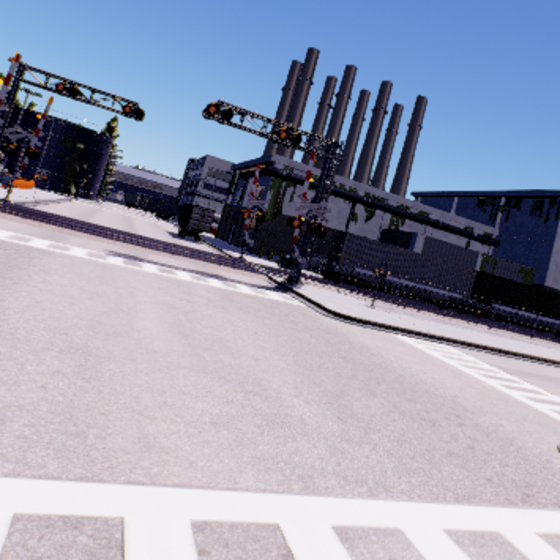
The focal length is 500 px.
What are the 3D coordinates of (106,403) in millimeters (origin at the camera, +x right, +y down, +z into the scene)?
(-2182, 1520, 7122)

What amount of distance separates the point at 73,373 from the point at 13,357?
2.90 ft

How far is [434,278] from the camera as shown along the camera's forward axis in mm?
40001

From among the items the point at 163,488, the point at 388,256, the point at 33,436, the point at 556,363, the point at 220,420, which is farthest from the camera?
the point at 388,256

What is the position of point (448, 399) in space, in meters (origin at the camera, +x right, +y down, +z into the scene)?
(4.05, 2.77, 12.06)

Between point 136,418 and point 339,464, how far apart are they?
266 centimetres

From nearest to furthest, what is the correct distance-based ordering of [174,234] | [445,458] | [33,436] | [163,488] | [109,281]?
[163,488] → [33,436] → [445,458] → [109,281] → [174,234]

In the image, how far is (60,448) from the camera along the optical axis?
571cm

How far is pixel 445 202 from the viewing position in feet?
242

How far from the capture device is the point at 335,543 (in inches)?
203

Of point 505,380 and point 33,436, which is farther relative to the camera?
point 505,380

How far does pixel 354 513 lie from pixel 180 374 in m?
4.16

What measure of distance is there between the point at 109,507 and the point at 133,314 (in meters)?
8.01

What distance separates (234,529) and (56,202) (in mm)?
56267

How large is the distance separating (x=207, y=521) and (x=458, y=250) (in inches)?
1998

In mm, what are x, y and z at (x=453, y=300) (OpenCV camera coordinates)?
(14406, 1543, 40724)

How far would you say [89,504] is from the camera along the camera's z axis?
490 centimetres

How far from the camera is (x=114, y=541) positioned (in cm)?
448

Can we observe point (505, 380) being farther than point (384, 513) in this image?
Yes

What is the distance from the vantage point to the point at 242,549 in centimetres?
474

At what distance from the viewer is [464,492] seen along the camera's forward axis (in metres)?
6.99

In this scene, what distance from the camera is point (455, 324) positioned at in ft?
111
